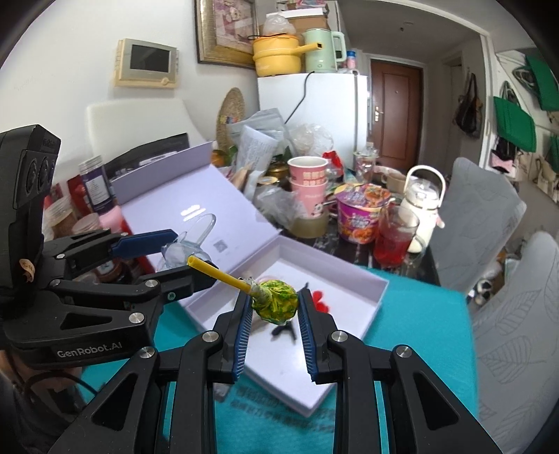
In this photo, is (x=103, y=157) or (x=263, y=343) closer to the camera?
(x=263, y=343)

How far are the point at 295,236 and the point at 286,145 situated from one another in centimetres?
25.9

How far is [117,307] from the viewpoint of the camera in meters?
0.084

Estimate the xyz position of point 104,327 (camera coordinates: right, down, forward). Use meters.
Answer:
(-0.068, 0.036, 0.061)

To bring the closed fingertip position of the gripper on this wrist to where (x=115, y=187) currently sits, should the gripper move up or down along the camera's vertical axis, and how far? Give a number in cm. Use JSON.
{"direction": "up", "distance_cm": 12.3}

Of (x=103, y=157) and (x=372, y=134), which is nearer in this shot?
(x=103, y=157)

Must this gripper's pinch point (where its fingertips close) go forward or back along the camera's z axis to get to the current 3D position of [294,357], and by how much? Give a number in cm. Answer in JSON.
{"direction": "forward", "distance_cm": 13.9}

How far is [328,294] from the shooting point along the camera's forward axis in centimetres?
35.5

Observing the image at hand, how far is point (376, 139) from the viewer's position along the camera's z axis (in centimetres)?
311.8

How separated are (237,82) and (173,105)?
422mm

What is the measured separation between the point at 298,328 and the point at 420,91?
3969 millimetres

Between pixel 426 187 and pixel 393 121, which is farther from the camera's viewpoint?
pixel 393 121

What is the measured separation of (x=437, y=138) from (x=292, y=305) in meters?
3.384

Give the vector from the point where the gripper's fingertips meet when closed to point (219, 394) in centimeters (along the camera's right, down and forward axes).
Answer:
(-7.5, 17.1, 9.7)

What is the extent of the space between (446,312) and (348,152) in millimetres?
807

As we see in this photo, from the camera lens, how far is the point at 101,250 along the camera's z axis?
125mm

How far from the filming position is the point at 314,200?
0.468 metres

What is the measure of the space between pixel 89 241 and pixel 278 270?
329 millimetres

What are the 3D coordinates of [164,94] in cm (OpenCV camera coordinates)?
(-34.3, -44.8, 49.2)

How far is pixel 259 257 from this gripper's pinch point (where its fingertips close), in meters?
0.259

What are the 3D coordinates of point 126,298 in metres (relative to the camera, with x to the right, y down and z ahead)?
(-0.072, 0.029, 0.084)

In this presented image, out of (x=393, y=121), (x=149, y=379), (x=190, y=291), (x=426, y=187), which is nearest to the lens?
(x=149, y=379)

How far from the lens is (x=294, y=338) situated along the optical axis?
11.55 inches

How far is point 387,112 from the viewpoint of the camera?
9.081 feet

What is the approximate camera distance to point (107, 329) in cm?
6.1

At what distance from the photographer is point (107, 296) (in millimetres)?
79

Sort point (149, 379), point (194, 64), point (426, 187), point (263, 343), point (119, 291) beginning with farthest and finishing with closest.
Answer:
point (194, 64) → point (426, 187) → point (263, 343) → point (119, 291) → point (149, 379)
